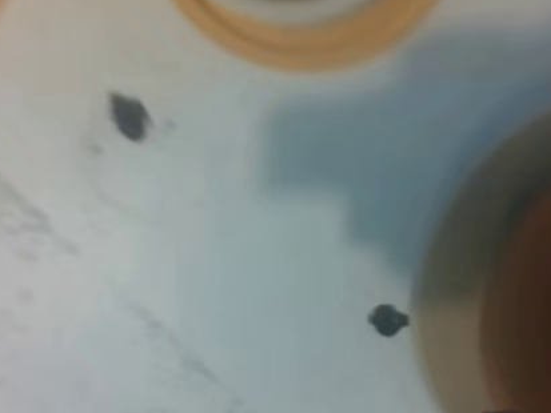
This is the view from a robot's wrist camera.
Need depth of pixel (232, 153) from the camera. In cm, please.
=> 19.6 centimetres
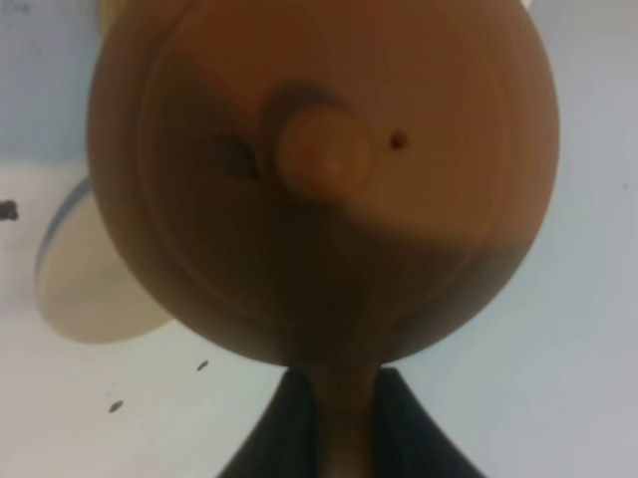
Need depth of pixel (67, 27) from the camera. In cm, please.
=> 18.9 centimetres
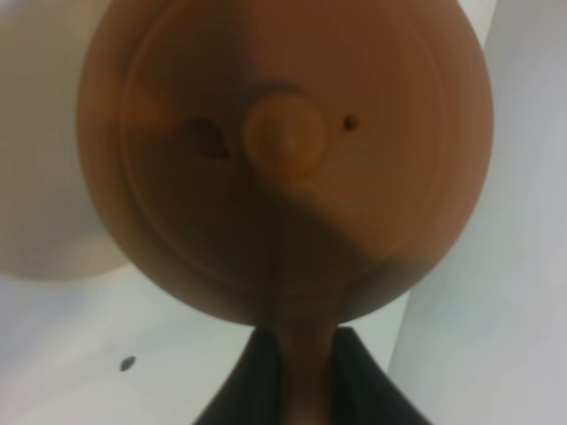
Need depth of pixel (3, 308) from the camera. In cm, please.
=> 20.3 centimetres
